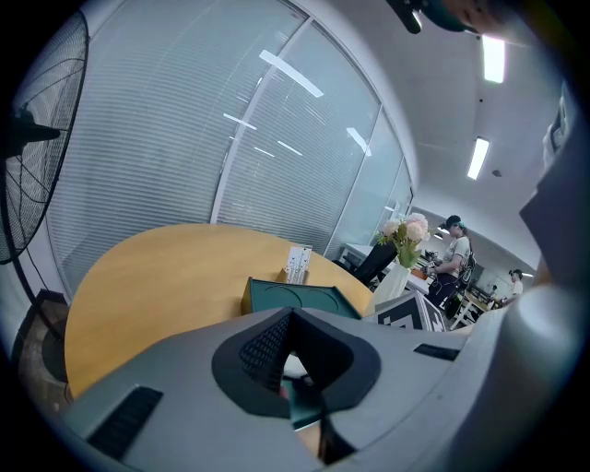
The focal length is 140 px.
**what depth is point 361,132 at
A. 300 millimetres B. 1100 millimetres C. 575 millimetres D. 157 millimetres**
B.

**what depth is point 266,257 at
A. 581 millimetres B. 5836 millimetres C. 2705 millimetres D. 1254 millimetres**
A.

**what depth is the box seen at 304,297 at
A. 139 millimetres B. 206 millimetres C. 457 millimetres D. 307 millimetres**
D.

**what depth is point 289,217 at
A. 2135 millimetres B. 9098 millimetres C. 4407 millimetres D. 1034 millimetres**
D.

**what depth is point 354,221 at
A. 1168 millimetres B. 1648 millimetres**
B.

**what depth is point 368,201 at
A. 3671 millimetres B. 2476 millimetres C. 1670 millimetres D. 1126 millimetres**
C.

